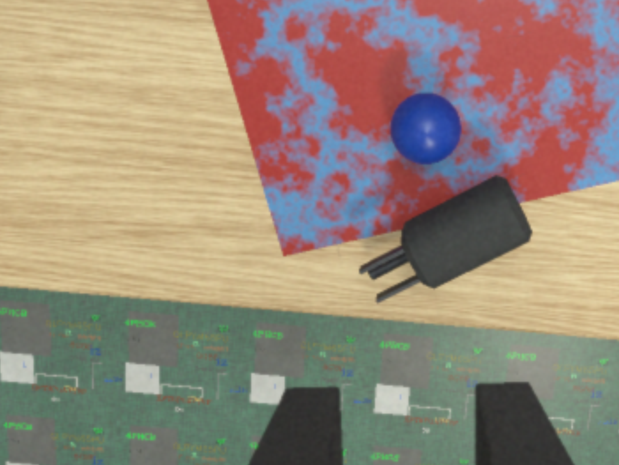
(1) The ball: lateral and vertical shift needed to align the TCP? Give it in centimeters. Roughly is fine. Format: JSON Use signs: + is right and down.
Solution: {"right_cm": 1, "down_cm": -2}
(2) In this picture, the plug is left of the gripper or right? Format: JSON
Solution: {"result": "right"}
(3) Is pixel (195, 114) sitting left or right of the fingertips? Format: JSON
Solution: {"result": "left"}
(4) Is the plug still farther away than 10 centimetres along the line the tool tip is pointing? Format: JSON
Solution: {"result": true}
